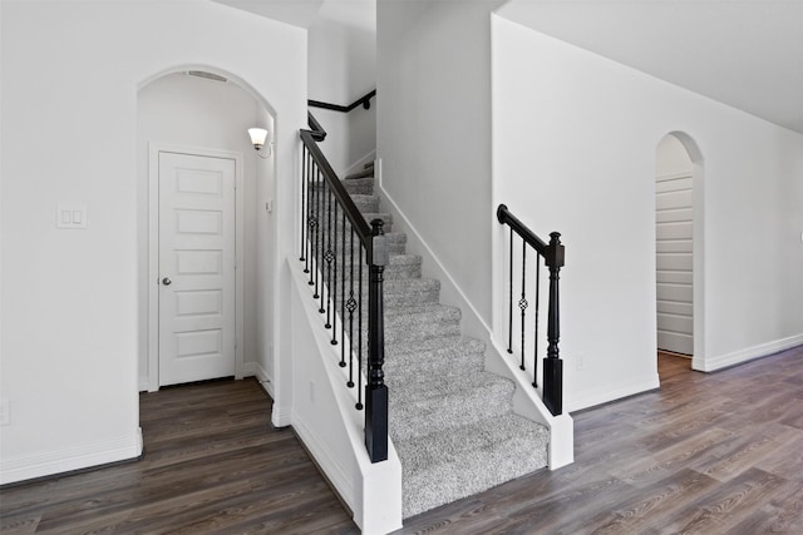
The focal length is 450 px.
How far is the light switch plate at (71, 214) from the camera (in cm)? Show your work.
Edge pixels: (56, 216), (86, 216)
True size: about 16.2 cm
Size in pixels = 86 - 56 = 30 px
Depth = focal length * true size / size in pixels = 450 * 16.2 / 30 = 243.0 cm
